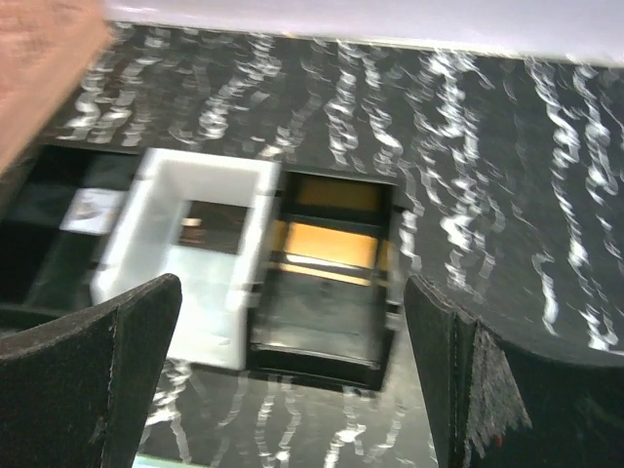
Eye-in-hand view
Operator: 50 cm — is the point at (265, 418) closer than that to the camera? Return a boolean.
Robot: true
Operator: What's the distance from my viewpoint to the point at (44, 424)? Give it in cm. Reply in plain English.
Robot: The range from the camera to the point at (44, 424) is 7 cm.
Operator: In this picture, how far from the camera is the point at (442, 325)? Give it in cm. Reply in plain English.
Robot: The point at (442, 325) lies at roughly 11 cm from the camera.
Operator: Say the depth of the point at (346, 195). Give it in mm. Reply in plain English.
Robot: The point at (346, 195) is at a depth of 367 mm.
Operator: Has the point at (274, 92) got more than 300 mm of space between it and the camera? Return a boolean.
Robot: true
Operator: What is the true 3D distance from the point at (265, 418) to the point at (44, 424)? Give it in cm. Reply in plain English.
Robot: Between the point at (265, 418) and the point at (44, 424), the distance is 29 cm.
